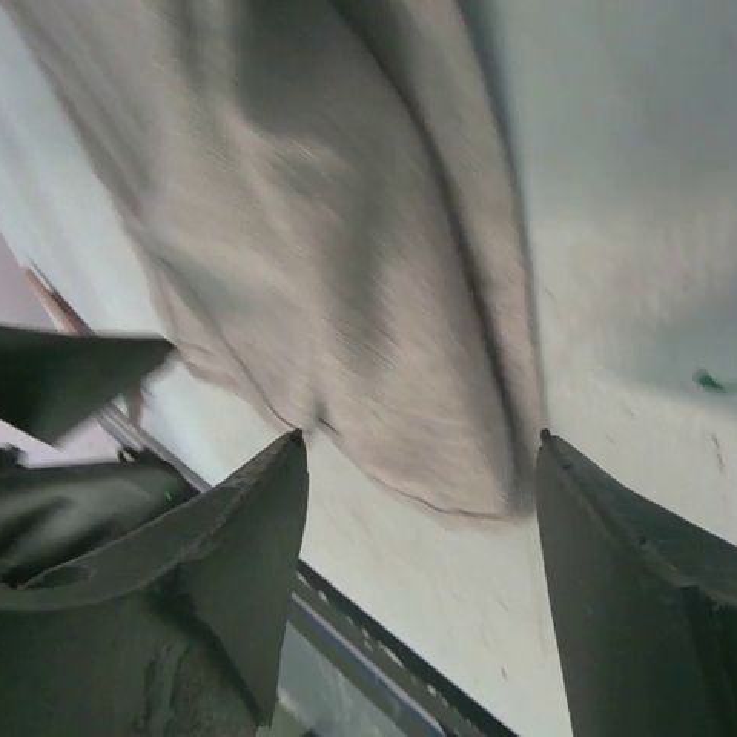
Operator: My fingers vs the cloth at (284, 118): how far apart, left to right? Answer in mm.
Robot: That's 31 mm to the left.
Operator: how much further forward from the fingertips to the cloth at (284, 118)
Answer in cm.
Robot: Around 5.7 cm to go.
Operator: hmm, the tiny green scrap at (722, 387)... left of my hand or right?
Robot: I'm going with right.
